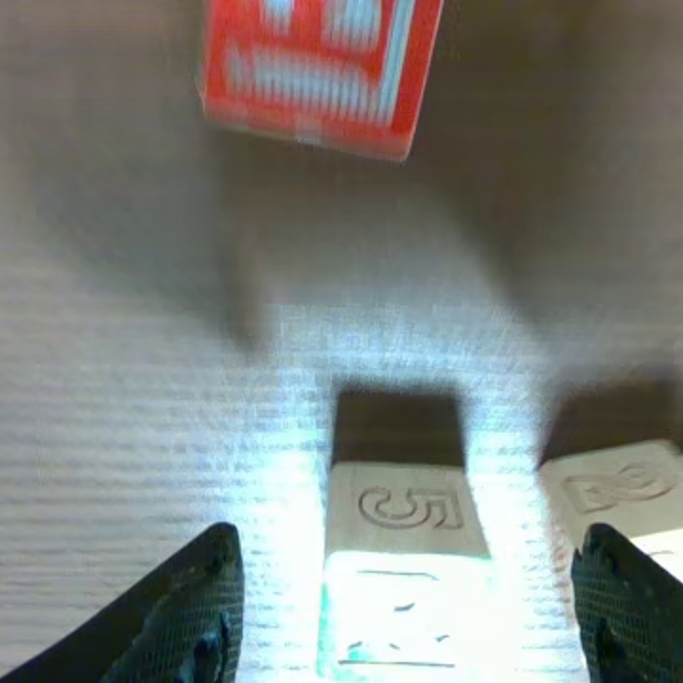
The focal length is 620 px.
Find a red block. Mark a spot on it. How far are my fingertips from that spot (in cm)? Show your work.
Where the fingertips would meet: at (399, 561), depth ≈ 9.5 cm
Red block: at (317, 63), depth ≈ 7.9 cm
Ahead = object depth − fingertip depth = 7.9 − 9.5 = -1.6 cm
Right of the fingertips ≈ -1.0 cm
Down from the fingertips ≈ -7.0 cm
Straight-line distance = √(ahead² + right² + down²) = √((-1.6)² + (-1.0)² + (-7.0)²) = 7.2 cm
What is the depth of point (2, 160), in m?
0.108
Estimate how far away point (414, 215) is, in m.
0.116
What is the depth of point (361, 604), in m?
0.100
